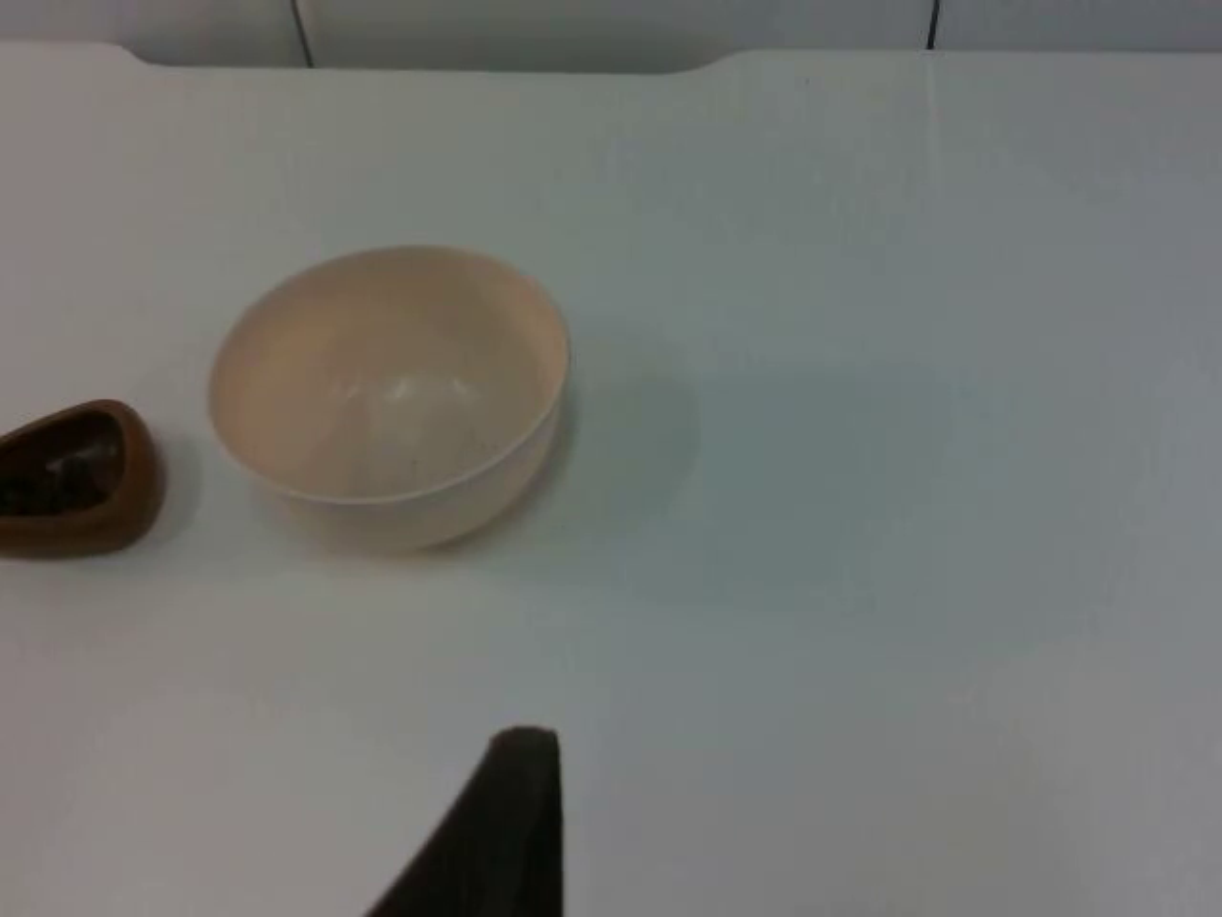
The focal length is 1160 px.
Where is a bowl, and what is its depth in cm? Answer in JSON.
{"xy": [392, 400], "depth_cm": 54.4}
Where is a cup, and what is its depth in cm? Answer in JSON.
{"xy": [75, 478], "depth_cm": 51.5}
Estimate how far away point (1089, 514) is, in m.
0.479
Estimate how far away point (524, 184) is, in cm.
65.2
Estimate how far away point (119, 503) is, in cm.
48.8
